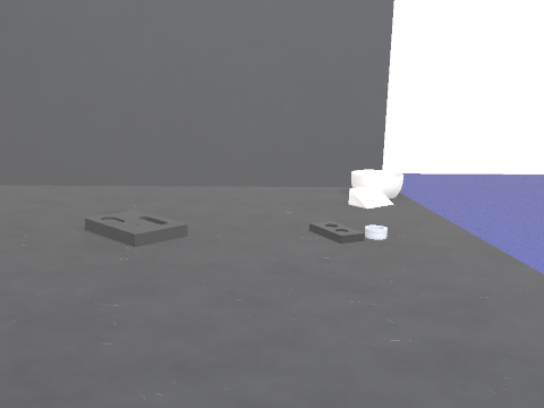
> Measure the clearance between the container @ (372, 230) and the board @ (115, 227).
10.6 in.
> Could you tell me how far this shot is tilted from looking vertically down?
78 degrees.
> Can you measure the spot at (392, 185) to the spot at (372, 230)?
12.9 in.
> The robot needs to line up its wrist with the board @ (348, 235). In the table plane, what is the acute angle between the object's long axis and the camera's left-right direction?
60 degrees.
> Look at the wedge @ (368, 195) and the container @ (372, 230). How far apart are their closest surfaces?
7.5 in.
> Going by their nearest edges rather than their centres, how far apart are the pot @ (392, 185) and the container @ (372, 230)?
11.1 in.
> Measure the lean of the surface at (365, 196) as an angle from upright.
57 degrees.
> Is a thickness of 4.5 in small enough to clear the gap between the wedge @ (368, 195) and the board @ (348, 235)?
Yep.
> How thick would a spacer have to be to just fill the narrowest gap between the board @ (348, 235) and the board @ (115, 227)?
7.7 in.
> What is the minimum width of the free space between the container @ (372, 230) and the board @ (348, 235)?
0.6 in.
